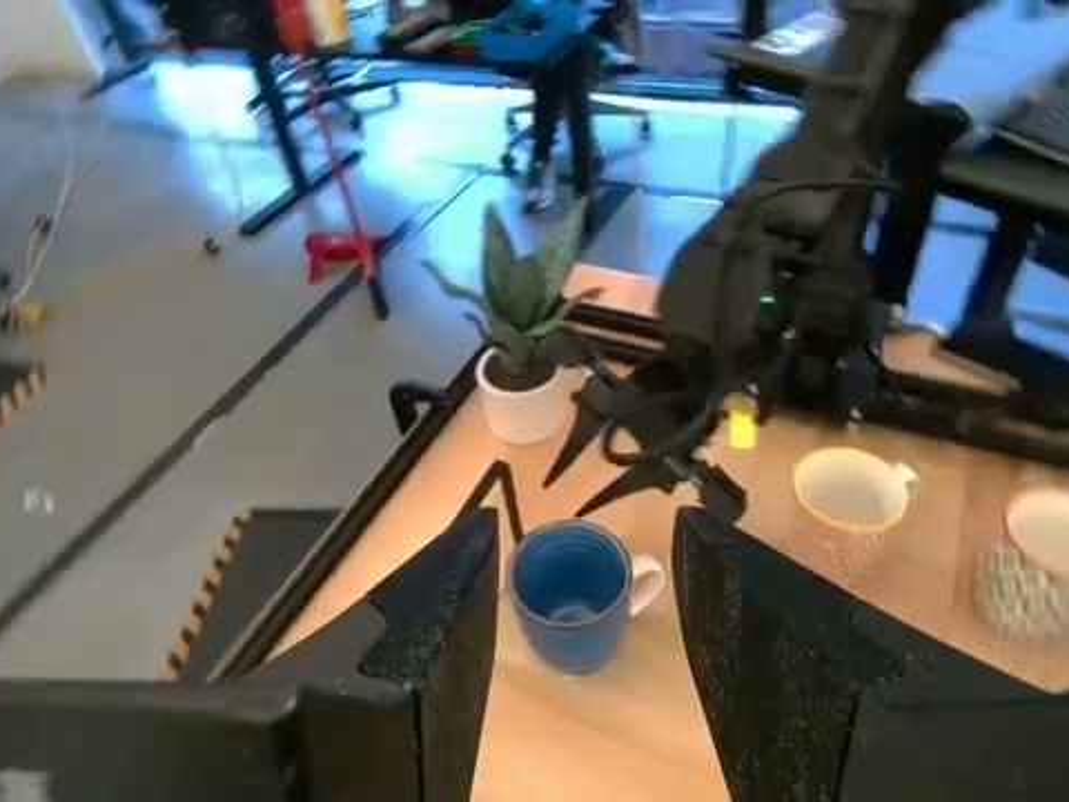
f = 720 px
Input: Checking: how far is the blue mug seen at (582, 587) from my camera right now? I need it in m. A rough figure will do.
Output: I'd estimate 0.55m.
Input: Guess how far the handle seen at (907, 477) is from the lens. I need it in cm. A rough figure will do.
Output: Looks like 59cm.
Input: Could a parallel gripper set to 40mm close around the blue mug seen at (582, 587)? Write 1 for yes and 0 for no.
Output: 0
